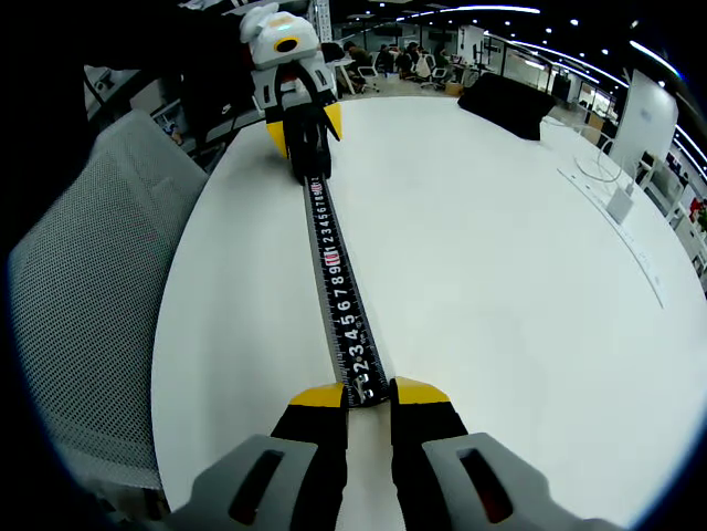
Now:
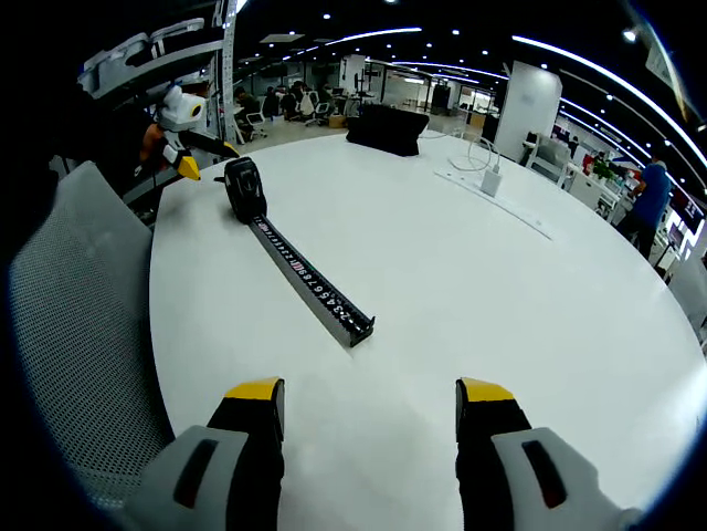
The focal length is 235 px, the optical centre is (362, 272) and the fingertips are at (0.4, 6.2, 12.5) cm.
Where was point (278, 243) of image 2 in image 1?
[324, 216]
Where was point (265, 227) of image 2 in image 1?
[319, 189]
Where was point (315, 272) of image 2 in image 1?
[348, 268]
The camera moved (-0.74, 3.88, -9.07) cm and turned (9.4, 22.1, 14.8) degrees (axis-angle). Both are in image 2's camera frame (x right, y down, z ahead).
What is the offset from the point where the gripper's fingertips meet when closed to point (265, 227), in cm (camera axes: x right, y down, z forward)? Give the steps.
Same point in image 1: (319, 189)
Lens distortion: too large to triangulate
Depth by eye ≈ 28.6 cm
Right of the camera ≈ -12.6 cm
Down from the camera ≈ -5.9 cm
Offset = (right, down, depth) - fingertips = (-12.6, -5.9, 28.6) - (0.4, 6.2, 12.5) = (-13.0, -12.1, 16.1) cm
Would the fingertips close on that exact spot? no
